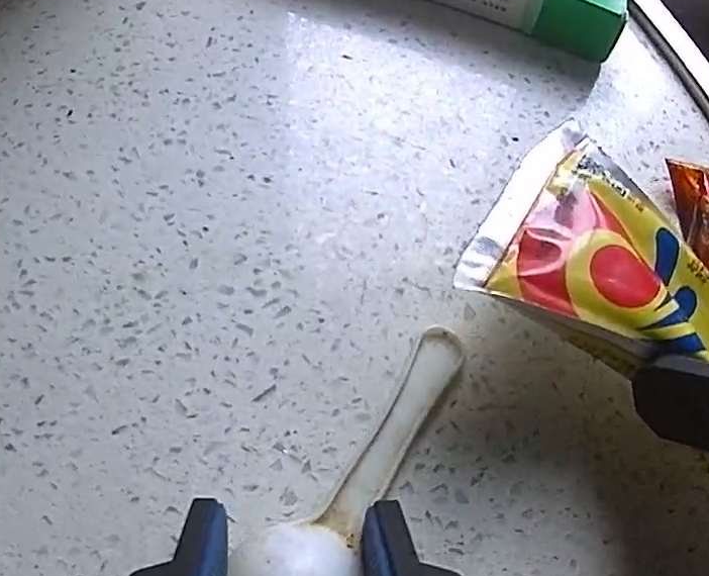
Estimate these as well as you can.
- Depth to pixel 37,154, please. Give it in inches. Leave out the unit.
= 6.3
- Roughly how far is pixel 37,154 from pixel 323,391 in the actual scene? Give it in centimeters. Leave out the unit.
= 10.7
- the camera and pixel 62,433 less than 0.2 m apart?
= yep
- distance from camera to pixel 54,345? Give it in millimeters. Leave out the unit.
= 136
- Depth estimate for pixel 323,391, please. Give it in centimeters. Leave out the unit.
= 13.8
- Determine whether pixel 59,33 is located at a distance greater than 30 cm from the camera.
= nope
